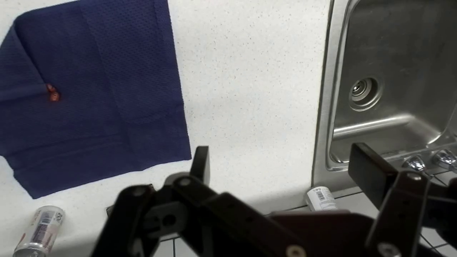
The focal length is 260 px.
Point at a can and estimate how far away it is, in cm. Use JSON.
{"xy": [35, 243], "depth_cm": 48.7}
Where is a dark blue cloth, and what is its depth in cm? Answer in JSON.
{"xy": [91, 46], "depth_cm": 42.9}
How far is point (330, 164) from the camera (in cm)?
69.2
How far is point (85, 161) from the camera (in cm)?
52.8
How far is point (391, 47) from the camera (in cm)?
70.1
